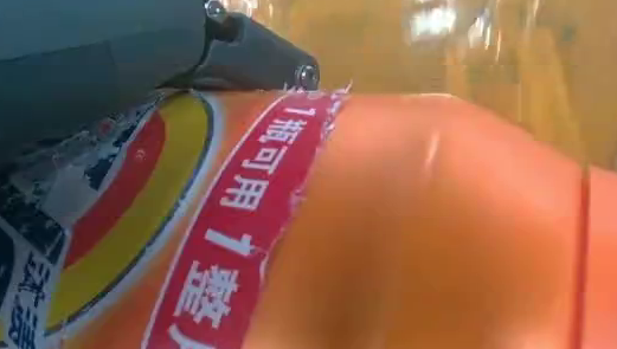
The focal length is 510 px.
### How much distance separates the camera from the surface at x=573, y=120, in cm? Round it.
15

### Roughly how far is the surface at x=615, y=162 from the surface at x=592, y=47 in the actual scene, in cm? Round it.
4

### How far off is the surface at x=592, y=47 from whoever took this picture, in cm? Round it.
16

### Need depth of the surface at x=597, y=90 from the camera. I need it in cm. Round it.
15

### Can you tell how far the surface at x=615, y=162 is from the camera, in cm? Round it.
13

